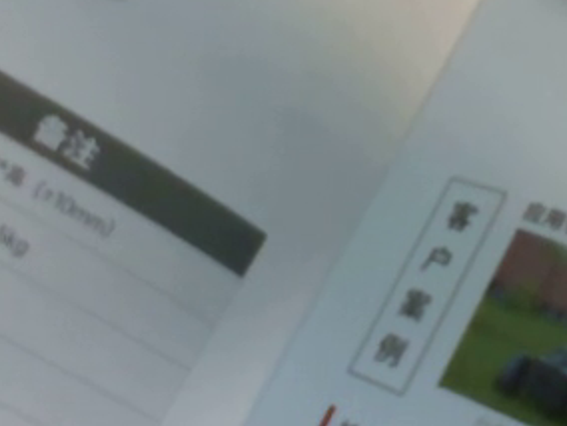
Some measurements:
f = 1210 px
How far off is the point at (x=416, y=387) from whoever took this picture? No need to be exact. About 17 cm.
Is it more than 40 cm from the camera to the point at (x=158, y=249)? No.
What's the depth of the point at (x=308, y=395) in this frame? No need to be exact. 18 cm.
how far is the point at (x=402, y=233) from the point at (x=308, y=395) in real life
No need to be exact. About 3 cm apart.
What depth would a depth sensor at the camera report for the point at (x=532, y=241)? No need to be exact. The point at (x=532, y=241) sits about 17 cm away.
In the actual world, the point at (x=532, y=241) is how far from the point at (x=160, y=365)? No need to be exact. Approximately 6 cm.
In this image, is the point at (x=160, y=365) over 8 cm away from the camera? Yes.
